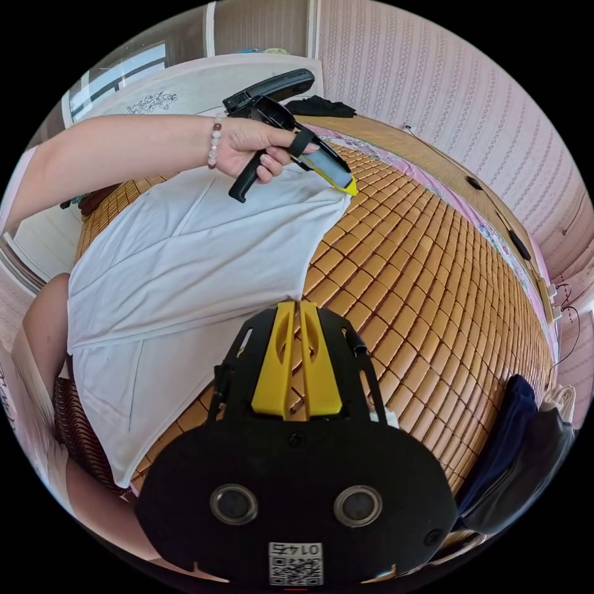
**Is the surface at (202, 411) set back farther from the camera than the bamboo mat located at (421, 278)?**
no

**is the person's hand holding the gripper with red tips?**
No, the tips of the gripper in the person's hand are yellow.

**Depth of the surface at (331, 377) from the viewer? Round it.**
The surface at (331, 377) sits 3 inches from the camera.

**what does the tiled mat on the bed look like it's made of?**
Bamboo or wood pieces

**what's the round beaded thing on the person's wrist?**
It's a beaded bracelet.

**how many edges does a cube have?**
12

